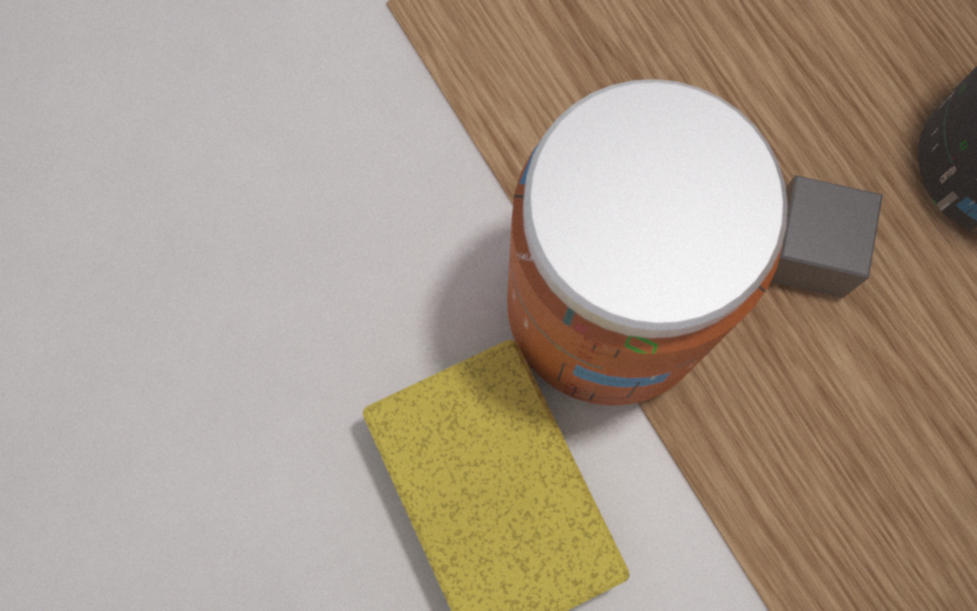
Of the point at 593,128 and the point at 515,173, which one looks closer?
the point at 593,128

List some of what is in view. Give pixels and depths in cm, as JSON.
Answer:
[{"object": "jar", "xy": [640, 238], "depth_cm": 32.6}, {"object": "block", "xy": [827, 237], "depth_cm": 43.3}]

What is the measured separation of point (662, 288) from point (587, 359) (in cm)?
5.4

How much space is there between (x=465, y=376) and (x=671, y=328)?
0.414 ft

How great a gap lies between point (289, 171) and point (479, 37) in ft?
0.331

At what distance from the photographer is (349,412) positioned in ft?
1.494

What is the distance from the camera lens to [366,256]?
470 millimetres

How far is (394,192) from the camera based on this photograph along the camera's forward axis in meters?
0.476

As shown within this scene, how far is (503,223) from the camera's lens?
1.553ft

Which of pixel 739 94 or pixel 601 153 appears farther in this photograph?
pixel 739 94

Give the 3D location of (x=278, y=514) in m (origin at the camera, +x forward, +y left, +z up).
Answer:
(0.446, 0.083, -0.083)

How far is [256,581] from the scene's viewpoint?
44.0 cm

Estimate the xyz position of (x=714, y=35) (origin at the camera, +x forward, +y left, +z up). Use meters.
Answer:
(0.490, -0.098, 0.117)

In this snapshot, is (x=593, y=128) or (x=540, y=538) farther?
(x=540, y=538)

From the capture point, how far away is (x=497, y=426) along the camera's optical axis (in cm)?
42.6

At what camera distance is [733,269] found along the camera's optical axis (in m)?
0.323

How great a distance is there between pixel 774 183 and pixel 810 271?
119 mm

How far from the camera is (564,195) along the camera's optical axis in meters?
0.329
